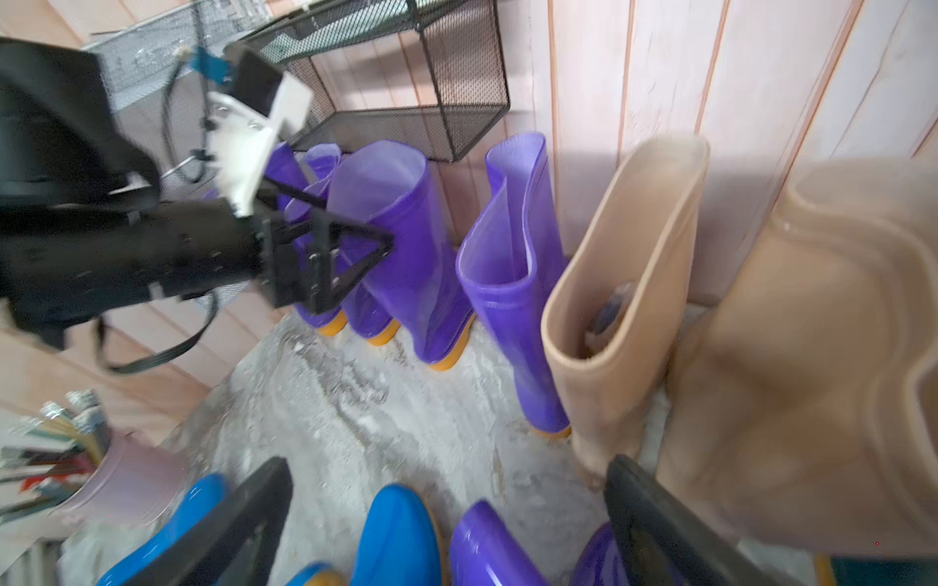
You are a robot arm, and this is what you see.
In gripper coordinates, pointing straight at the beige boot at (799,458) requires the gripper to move down.
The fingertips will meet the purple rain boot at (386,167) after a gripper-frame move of 2.7 inches to the left, 1.7 inches up and 11.2 inches forward.
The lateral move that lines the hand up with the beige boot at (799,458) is 5.9 inches to the right.
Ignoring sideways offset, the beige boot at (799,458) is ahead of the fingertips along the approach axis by 1.4 inches.
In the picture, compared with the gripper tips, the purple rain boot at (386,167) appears higher.
